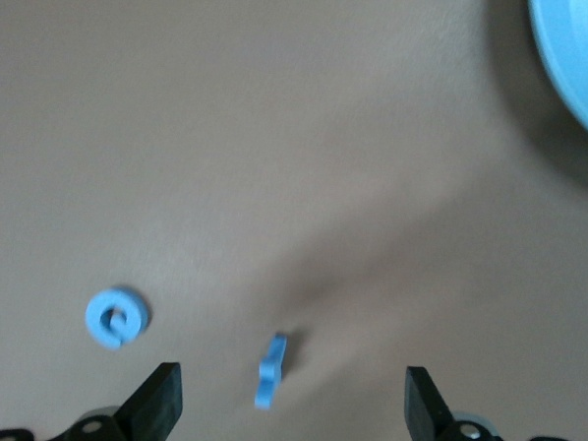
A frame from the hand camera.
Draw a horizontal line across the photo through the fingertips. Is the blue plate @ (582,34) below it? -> No.
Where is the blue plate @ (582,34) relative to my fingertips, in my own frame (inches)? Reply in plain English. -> I can touch the blue plate @ (582,34) with my fingertips by moving 5.3 inches right, 6.2 inches up and 1.1 inches forward.
